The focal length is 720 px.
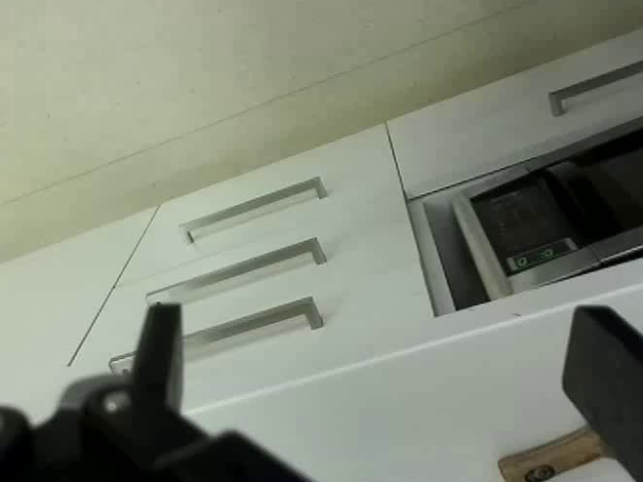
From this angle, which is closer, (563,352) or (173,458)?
(173,458)

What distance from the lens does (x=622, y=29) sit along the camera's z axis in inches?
49.74

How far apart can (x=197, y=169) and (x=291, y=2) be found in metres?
0.351

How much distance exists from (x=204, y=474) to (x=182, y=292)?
86.6 cm

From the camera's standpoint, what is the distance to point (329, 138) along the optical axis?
4.397 feet

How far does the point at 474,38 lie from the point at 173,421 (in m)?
1.251

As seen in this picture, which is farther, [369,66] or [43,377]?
[369,66]

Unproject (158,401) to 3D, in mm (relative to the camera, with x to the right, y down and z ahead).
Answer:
(-27, 27, 116)

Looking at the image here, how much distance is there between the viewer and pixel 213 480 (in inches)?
3.47

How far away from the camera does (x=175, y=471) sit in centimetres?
8.9

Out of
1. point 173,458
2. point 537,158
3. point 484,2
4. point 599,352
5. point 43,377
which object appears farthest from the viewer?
point 484,2

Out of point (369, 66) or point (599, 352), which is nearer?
point (599, 352)

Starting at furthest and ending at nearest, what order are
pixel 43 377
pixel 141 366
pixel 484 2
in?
pixel 484 2 → pixel 43 377 → pixel 141 366

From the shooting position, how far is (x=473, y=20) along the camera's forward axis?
49.48 inches

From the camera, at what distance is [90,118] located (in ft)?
4.365

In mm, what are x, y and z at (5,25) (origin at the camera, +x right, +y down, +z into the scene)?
(-578, -395, 1260)

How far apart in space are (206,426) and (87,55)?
881mm

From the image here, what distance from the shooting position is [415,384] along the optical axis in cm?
62.4

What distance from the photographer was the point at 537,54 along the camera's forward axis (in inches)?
50.45

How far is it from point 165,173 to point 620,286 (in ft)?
3.122

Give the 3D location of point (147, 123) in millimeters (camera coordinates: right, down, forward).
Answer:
(-330, -223, 1333)

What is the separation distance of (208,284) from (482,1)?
69.2 cm

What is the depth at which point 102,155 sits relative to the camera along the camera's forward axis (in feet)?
4.449
